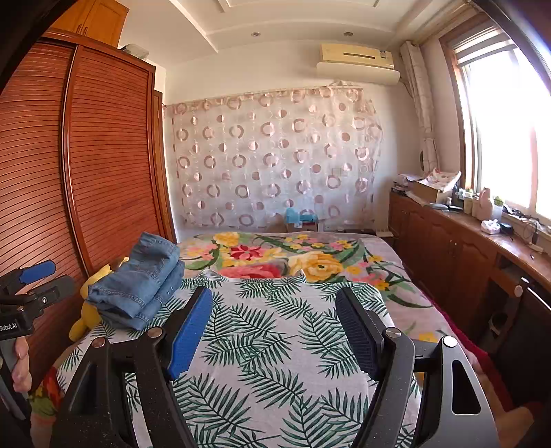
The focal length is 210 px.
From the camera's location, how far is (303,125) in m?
1.95

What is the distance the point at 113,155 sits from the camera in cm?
78.5

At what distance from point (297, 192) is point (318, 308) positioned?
6.592 feet

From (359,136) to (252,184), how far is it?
1.22m

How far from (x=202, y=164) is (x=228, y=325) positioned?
224.2 centimetres

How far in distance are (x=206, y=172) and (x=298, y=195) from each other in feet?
3.36

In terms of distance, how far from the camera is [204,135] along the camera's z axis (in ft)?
6.76

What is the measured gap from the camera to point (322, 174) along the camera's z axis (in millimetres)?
2108

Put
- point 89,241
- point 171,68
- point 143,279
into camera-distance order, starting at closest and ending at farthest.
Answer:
1. point 143,279
2. point 89,241
3. point 171,68

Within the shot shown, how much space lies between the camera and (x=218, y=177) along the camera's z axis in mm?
2217

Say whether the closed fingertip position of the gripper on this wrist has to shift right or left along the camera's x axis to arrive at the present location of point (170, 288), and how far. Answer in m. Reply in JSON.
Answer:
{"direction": "left", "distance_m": 0.174}

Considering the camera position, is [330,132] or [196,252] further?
[330,132]

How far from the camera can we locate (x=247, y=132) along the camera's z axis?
2.03 m

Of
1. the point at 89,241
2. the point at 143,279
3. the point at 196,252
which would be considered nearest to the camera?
the point at 143,279

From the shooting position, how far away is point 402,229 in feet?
6.25

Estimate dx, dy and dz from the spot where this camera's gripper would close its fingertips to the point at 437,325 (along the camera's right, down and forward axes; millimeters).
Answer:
(642, 313, 485)

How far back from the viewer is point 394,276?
1.01m

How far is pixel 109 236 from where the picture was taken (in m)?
0.79

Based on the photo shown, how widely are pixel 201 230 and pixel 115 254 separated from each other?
164.0 cm

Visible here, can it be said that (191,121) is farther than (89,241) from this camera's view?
Yes

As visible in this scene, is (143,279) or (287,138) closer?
(143,279)

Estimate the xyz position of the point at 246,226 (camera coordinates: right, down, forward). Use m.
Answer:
(-0.296, -0.106, 2.381)

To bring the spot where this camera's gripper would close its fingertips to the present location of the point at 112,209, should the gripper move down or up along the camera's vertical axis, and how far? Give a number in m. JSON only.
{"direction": "up", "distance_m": 0.163}

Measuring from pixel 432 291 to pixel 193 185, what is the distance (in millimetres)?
2573

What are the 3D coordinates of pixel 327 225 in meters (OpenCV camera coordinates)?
(0.565, -0.113, 2.240)

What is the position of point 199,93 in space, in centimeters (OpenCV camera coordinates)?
(-79.8, -154.0, 188.0)

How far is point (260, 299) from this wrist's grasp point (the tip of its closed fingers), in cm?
18.5
